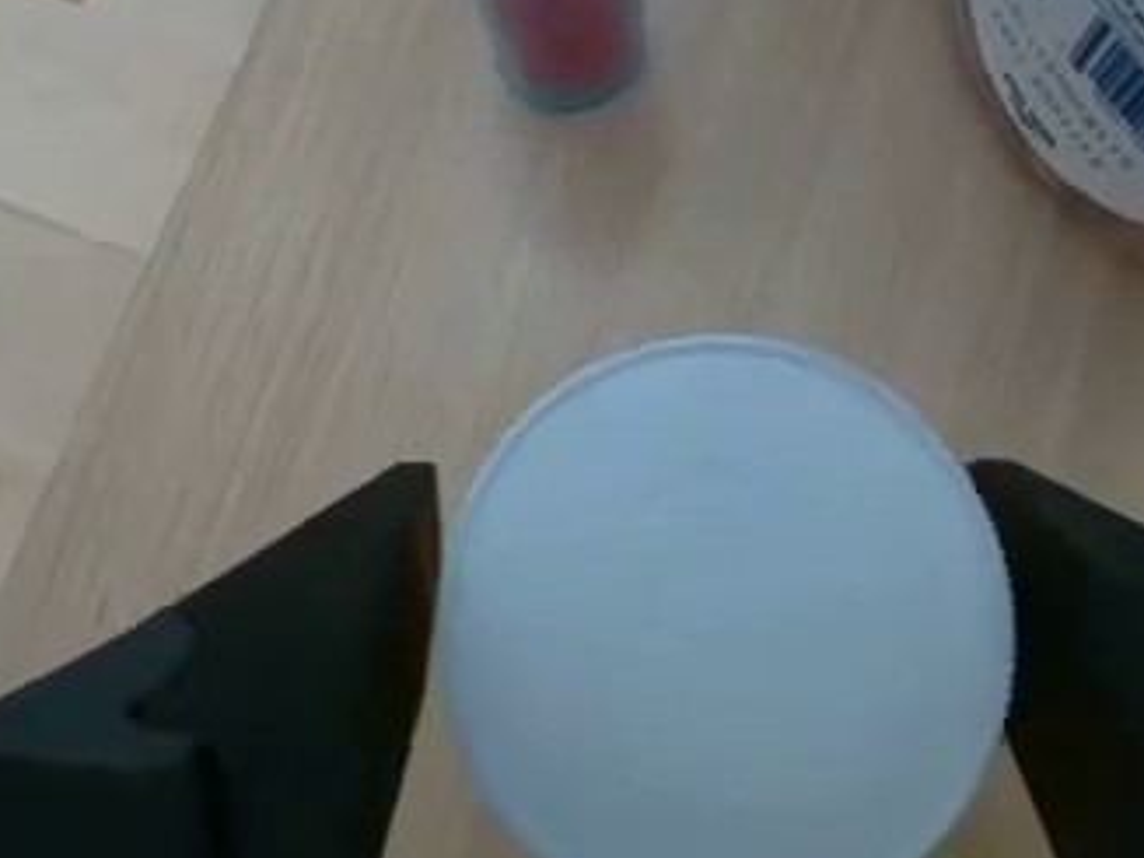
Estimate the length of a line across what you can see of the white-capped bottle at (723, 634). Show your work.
Actual size ~ 4.2 cm
Edge pixels: (443, 599), (1012, 670)
Apparent size = sqrt((1012 - 443)**2 + (670 - 599)**2) = 573 px
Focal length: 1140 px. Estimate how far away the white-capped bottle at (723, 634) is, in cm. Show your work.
Depth = focal length * actual size / apparent size = 1140 * 4.2 / 573 = 8.4 cm
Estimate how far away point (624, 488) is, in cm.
8.6
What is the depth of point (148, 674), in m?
0.07
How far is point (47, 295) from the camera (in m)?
0.22
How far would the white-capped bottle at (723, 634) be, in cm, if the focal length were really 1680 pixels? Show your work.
Depth = focal length * actual size / apparent size = 1680 * 4.2 / 573 = 12.3 cm
